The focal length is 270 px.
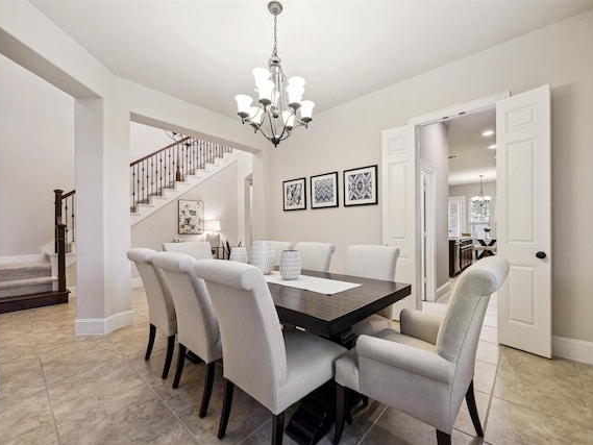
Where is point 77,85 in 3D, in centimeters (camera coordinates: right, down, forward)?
(-210, -131, 265)

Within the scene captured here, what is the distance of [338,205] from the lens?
3774 mm

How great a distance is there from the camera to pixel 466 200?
998 centimetres

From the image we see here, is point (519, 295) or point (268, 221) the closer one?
point (519, 295)

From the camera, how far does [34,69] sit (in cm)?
239

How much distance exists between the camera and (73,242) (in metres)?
4.69

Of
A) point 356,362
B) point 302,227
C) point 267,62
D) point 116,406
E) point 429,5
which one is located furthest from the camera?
point 302,227

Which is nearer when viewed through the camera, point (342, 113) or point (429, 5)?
point (429, 5)

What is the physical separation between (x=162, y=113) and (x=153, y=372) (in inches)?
115

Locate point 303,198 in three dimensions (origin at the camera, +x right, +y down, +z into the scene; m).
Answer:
(0.12, -0.37, 4.17)

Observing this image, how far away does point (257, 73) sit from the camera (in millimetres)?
1995

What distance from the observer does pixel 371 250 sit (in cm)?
234

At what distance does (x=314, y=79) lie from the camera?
3.10m

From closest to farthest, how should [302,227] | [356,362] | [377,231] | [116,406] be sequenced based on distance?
[356,362]
[116,406]
[377,231]
[302,227]

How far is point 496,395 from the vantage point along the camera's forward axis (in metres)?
1.70

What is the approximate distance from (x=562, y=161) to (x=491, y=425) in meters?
2.15

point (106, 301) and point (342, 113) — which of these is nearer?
point (106, 301)

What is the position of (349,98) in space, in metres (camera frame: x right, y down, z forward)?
(0.71, -1.64, 3.54)

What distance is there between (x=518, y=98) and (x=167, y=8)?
3003mm

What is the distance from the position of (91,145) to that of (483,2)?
12.4 feet

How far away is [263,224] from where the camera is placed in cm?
464

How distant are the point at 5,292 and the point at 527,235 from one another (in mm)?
6183

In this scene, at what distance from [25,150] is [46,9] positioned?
342 centimetres
